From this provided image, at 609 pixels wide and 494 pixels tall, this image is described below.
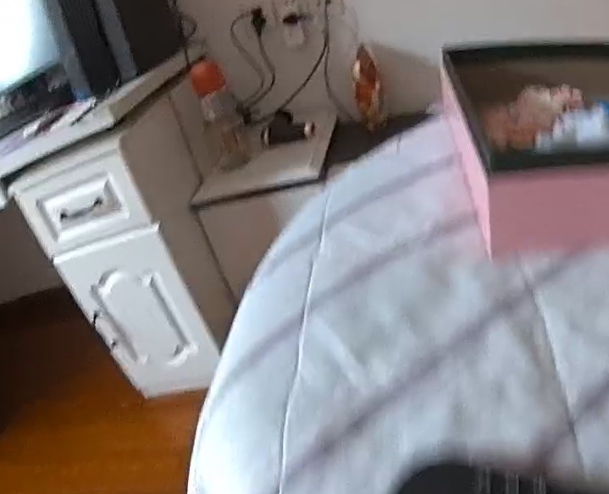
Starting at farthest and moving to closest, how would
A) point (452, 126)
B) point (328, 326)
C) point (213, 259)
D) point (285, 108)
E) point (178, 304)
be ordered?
1. point (285, 108)
2. point (213, 259)
3. point (178, 304)
4. point (452, 126)
5. point (328, 326)

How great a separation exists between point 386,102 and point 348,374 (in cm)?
123.5

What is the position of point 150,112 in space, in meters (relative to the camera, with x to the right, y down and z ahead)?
(-0.318, -0.283, 1.014)

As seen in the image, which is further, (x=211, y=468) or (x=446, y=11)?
(x=446, y=11)

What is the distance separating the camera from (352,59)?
4.242ft

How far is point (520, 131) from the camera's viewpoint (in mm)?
307

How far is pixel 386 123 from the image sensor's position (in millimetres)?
1304

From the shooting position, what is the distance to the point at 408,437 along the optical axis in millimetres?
169

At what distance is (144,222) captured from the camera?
39.20 inches

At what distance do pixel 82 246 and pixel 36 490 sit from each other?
2.196 ft

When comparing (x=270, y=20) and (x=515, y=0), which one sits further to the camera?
(x=270, y=20)

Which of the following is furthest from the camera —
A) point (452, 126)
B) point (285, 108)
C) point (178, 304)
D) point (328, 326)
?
point (285, 108)

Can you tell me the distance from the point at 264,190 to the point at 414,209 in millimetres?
824

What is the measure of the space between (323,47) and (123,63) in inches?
19.91

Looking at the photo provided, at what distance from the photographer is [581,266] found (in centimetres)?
22.4

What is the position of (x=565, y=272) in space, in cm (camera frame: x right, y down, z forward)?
(12.0, 0.8, 22.3)

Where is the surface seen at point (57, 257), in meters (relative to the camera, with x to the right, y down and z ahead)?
(-0.543, -0.005, 1.058)

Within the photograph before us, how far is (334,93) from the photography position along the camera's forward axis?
1351mm

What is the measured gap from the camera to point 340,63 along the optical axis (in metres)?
1.302

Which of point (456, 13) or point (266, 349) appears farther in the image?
point (456, 13)

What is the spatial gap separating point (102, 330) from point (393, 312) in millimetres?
1090

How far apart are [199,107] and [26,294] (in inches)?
47.95

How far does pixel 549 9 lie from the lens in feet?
3.703
